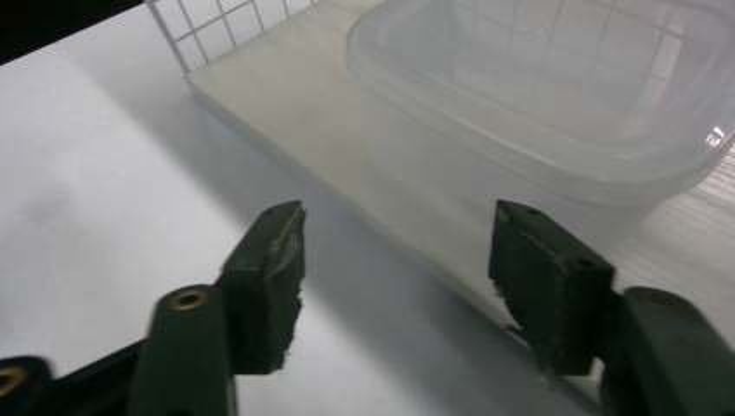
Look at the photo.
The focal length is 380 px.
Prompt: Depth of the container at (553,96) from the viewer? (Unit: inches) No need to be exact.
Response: Its depth is about 8 inches.

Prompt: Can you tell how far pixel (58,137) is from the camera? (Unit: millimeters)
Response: It's 251 millimeters away.

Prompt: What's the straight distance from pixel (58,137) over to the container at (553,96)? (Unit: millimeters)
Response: Best guess: 315 millimeters.

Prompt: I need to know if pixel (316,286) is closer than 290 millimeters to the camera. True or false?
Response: True.

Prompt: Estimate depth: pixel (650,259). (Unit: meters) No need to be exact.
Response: Pixel (650,259) sits about 0.15 meters away.

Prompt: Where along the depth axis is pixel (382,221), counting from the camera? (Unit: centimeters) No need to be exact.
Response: 17 centimeters.

